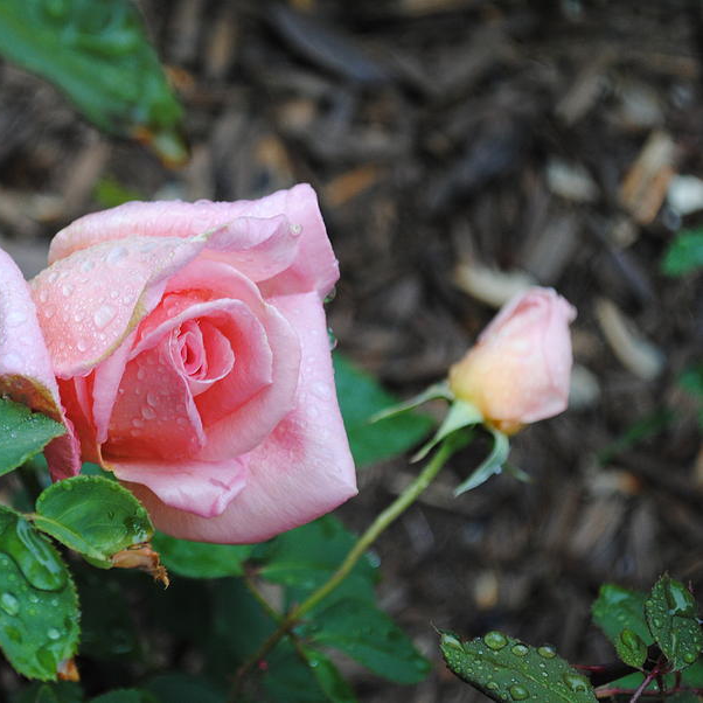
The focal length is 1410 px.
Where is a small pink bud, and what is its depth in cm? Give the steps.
Location: (520, 362)
Edge pixels: (487, 420), (557, 294)
Size in pixels = sqrt((557 - 487)^2 + (420 - 294)^2) = 144 px
Physical size: about 3.3 cm
Distance = focal length * physical size / size in pixels = 1410 * 3.3 / 144 = 32.3 cm
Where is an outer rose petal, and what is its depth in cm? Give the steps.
Location: (234, 239)
Edge pixels: (61, 230), (329, 244)
Size in pixels = sqrt((329 - 61)^2 + (244 - 230)^2) = 268 px
Physical size: about 5.2 cm
Distance = focal length * physical size / size in pixels = 1410 * 5.2 / 268 = 27.4 cm
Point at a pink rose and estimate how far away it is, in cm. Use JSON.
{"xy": [187, 360], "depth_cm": 26.5}
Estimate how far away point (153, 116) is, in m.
0.308
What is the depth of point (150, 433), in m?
0.264
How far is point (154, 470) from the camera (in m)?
0.264
